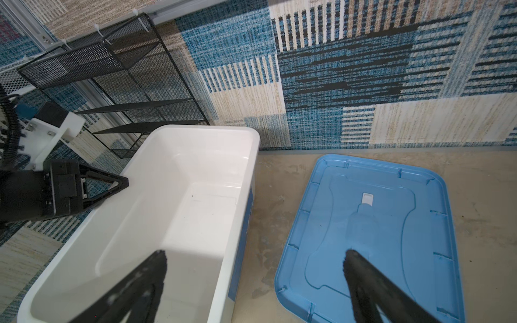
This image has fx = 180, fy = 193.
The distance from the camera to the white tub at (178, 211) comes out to 43.5 cm.
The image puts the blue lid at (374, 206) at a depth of 36.7 cm.
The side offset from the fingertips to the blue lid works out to 24.3 cm to the right.
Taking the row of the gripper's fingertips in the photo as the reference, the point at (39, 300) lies below it.
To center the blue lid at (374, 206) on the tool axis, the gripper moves 24.3 cm to the right and 15.8 cm down.
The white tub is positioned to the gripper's left.
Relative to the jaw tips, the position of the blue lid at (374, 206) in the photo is higher.
